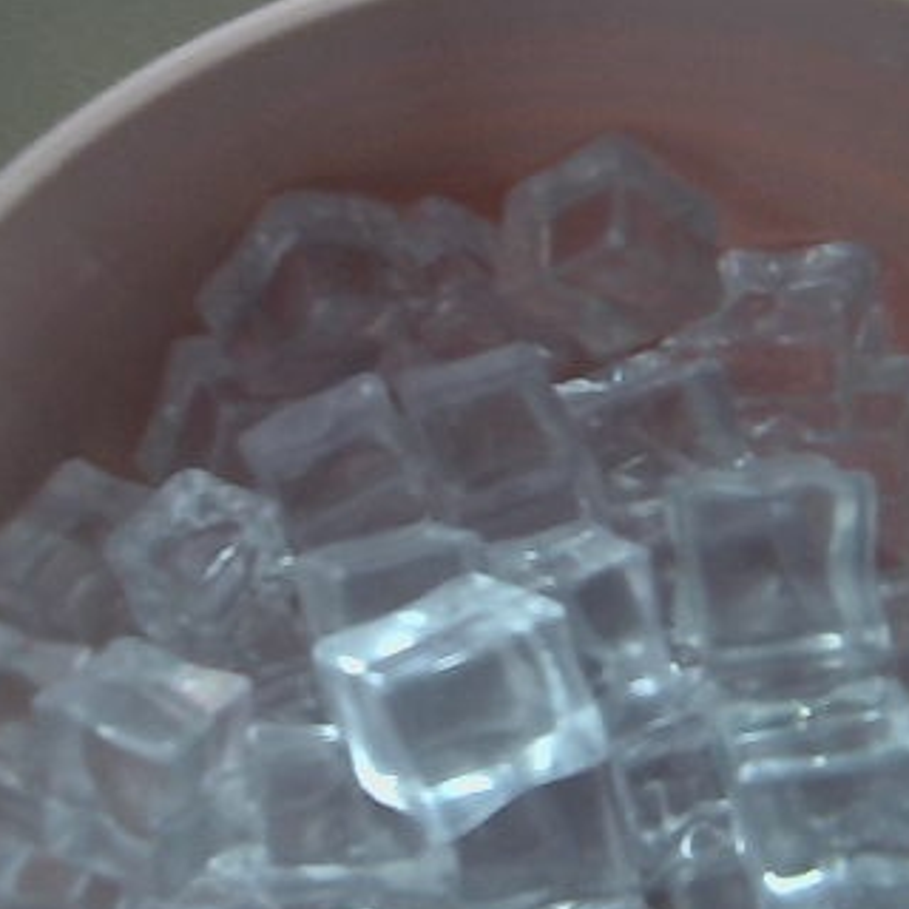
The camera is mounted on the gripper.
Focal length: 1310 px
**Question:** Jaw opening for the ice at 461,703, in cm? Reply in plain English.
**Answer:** The ice at 461,703 is roughly 2.9 cm across.

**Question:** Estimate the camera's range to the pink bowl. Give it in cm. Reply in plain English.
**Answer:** The pink bowl has a depth from the camera of 15.6 cm.

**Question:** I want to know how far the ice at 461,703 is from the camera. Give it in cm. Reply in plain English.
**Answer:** The photo places the ice at 461,703 at a depth of 15.2 cm.

